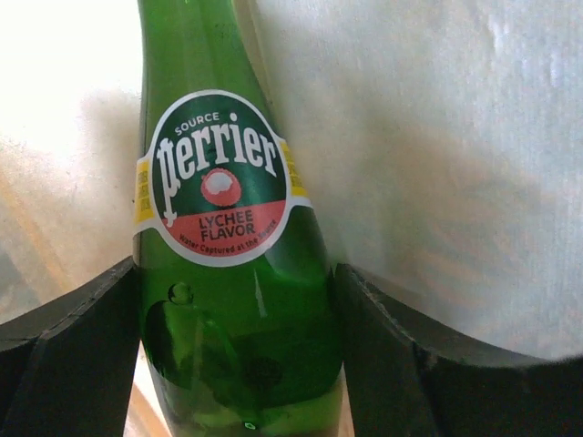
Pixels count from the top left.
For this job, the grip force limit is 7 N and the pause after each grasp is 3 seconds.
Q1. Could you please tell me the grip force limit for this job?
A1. 7 N

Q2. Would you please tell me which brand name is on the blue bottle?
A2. The bottle is green, not blue; it says Perrier.

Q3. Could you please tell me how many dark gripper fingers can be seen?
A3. Two gripper fingers

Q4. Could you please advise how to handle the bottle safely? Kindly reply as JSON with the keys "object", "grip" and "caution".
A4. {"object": "bottle", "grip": "hold firmly but gently around the body", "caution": "move slowly and avoid knocking or dropping it"}

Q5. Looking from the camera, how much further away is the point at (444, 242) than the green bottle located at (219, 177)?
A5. 3.0 cm

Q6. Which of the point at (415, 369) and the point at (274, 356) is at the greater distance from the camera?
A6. The point at (274, 356)

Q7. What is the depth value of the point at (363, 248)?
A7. 14.8 cm

